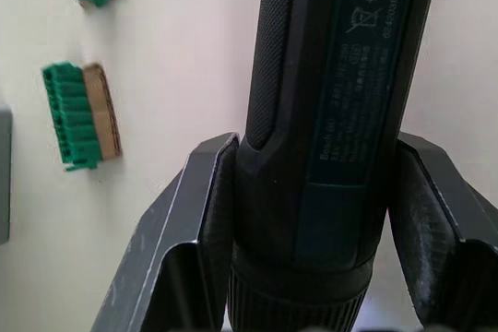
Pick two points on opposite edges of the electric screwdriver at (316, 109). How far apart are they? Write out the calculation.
Actual size ≈ 3.0 cm
Opposite edges: (250, 100), (400, 121)
Apparent size = √((400 - 250)² + (121 - 100)²) = 151 px
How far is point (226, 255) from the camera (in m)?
0.07
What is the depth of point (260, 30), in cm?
7.2
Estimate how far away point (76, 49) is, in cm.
17.8
